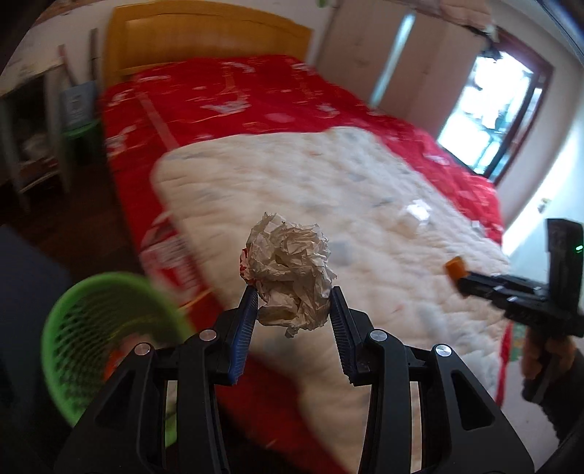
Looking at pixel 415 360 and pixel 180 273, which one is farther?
pixel 180 273

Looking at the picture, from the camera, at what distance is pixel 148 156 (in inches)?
17.59

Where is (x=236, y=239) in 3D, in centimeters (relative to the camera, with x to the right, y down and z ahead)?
(-7.0, 0.5, 27.0)

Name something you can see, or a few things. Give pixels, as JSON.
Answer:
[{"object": "crumpled paper ball", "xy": [292, 277]}]

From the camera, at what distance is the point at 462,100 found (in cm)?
128.2

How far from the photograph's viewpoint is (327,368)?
0.636 feet

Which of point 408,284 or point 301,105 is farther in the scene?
point 301,105

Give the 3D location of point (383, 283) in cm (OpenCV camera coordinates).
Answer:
(12.0, 6.4, 28.1)

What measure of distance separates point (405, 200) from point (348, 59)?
2063mm

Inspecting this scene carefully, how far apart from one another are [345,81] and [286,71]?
2.795 feet

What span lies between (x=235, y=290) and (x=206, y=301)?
0.200 ft

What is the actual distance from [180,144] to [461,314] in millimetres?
646

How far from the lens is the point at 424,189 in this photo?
2.060 feet

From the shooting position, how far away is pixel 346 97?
4.371 feet

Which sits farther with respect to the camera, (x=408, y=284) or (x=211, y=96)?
(x=211, y=96)

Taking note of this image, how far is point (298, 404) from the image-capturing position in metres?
0.21

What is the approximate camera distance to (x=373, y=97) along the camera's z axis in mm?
1780

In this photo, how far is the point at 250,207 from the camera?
1.020ft
